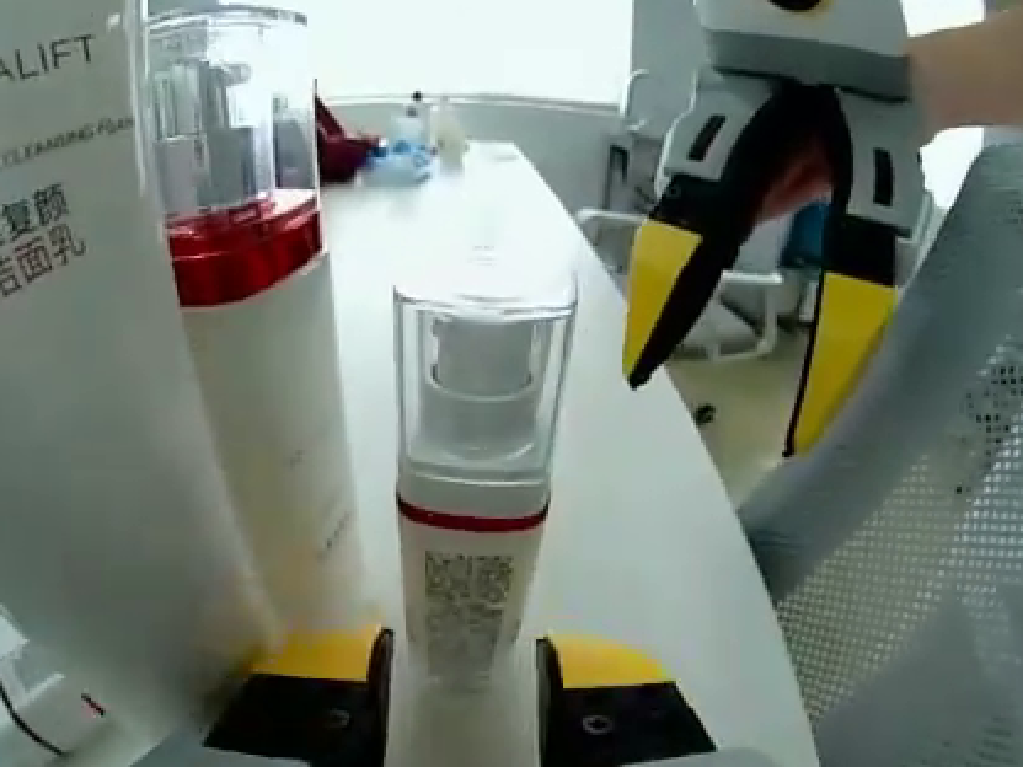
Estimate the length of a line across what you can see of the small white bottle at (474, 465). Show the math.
Actual size: about 2.6 cm
Edge pixels: (399, 465), (549, 465)
Size in the image = 549 - 399 = 150 px
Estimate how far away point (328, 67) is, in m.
1.906
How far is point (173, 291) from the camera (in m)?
0.065
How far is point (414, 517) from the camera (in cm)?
9.2
